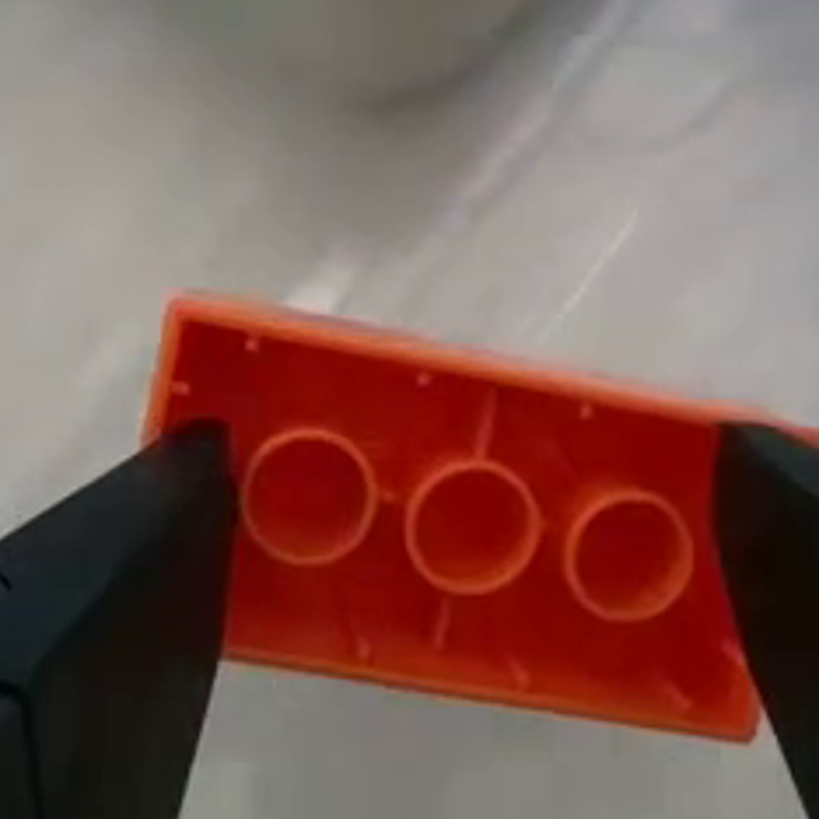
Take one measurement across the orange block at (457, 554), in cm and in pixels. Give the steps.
Actual span ≈ 3.1 cm
Opposite edges: (435, 691), (490, 363)
Apparent span = √((490 − 435)² + (691 − 363)²) = 333 px
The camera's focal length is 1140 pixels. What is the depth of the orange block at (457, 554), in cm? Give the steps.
Depth = focal length × actual span ÷ apparent span = 1140 × 3.1 ÷ 333 = 10.6 cm
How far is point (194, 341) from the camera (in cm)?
10.8
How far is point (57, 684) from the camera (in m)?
0.064
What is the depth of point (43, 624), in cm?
6.7
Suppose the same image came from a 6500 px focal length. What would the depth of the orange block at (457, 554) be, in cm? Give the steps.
Depth = focal length × actual span ÷ apparent span = 6500 × 3.1 ÷ 333 = 60.5 cm
